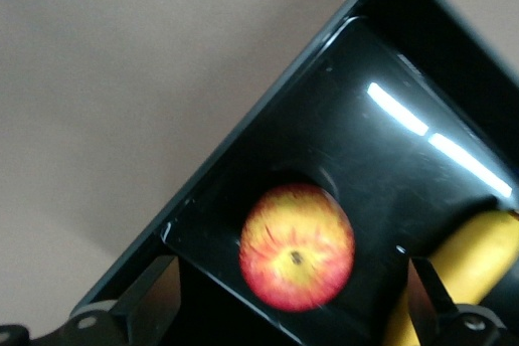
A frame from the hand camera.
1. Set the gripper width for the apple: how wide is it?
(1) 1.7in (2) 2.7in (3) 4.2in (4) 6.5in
(2)
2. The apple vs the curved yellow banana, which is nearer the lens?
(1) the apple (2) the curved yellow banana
(1)
